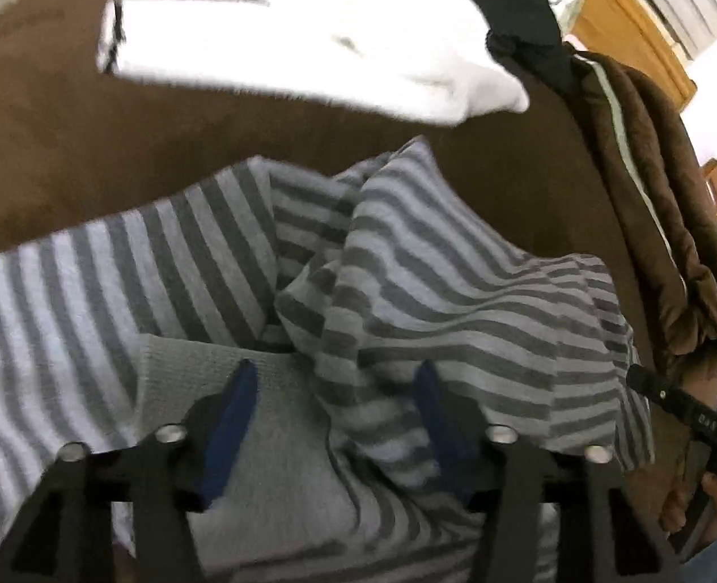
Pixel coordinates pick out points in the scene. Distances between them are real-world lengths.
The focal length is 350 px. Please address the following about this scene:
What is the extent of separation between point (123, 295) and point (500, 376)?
0.171 m

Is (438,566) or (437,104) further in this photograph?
(437,104)

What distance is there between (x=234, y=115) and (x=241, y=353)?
167 mm

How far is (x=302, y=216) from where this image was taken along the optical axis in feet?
0.546

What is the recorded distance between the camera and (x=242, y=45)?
21.4 centimetres

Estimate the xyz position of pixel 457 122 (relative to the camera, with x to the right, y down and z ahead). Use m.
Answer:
(0.109, -0.179, 0.331)

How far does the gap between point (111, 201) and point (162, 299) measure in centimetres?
7.4

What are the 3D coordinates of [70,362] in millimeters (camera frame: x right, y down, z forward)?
(-114, 30, 101)

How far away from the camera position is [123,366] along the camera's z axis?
0.114 meters

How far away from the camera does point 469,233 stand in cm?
20.8

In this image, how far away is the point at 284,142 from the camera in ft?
0.715

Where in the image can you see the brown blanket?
[18, 132]

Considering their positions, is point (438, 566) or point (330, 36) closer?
point (438, 566)

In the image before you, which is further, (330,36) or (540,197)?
(540,197)

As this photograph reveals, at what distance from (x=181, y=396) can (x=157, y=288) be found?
5.1 cm

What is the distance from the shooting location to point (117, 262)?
0.124 m

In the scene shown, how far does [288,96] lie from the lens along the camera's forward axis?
0.231m

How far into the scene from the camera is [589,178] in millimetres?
509
